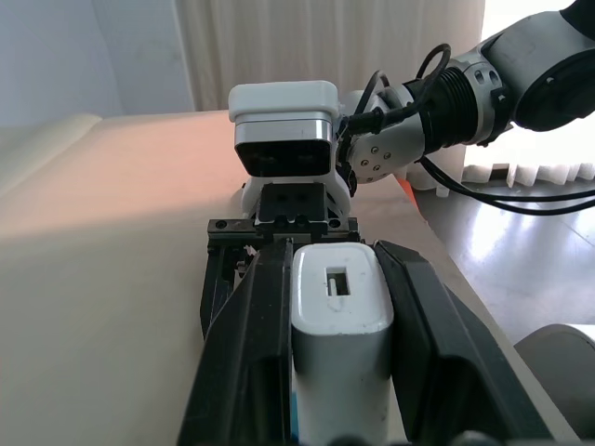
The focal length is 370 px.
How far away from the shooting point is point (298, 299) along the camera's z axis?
77 mm

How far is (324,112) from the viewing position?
15.0 cm

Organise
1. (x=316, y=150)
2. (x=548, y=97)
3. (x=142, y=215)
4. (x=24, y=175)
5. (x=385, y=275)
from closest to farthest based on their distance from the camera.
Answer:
(x=385, y=275) → (x=316, y=150) → (x=548, y=97) → (x=142, y=215) → (x=24, y=175)

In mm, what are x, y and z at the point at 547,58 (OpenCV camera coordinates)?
(161, -108, 233)

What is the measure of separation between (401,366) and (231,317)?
0.113 ft

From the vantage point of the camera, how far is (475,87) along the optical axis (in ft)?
0.803

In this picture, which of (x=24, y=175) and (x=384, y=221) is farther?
(x=24, y=175)

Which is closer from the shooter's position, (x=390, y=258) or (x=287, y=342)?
(x=287, y=342)

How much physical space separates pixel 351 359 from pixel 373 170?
21.0cm

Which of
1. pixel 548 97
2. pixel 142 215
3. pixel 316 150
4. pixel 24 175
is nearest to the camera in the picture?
pixel 316 150

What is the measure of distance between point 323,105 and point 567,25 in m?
0.202

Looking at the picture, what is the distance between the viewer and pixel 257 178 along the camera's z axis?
0.190m

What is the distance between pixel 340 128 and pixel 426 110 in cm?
11.1

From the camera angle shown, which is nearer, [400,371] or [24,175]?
[400,371]

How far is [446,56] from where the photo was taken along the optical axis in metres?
0.249

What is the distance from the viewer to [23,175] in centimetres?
39.5

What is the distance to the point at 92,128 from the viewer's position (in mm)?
549

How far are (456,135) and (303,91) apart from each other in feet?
0.534

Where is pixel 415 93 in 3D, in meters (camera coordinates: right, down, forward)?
(0.081, -0.091, 0.252)

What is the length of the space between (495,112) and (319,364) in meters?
0.247

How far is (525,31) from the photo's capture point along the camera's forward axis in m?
0.249

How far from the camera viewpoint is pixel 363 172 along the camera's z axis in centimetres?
26.5

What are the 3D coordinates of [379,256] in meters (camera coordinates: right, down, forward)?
(0.020, 0.008, 0.089)
